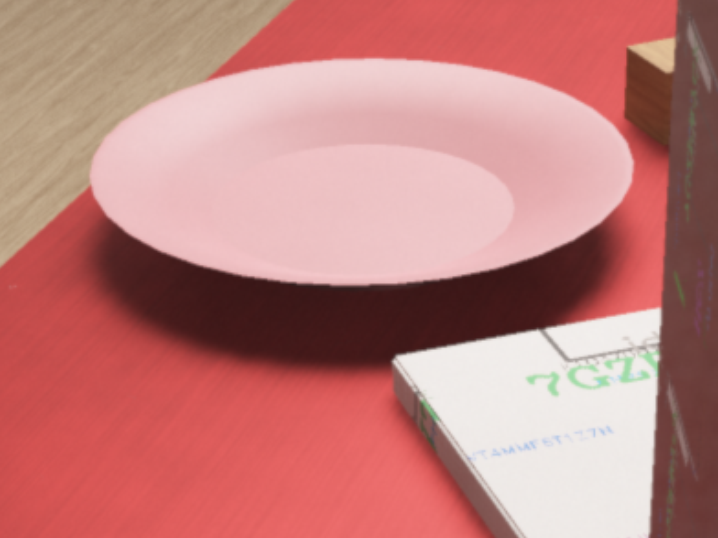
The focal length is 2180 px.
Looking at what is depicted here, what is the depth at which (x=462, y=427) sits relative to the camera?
577 mm

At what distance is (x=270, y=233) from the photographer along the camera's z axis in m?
0.698

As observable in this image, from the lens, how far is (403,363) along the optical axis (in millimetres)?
608

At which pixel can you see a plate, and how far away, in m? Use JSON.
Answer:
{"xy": [361, 172], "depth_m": 0.738}

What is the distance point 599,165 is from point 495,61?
13.9 cm

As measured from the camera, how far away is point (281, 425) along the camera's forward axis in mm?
601

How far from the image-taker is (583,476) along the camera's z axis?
55.4 centimetres

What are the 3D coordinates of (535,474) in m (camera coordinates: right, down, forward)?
(0.045, 0.053, 0.556)

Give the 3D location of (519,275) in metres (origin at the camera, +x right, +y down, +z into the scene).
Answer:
(0.050, 0.002, 0.678)

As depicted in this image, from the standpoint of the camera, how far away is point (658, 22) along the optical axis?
2.853ft

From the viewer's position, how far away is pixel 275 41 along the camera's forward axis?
2.817 feet

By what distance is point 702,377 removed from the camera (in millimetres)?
283
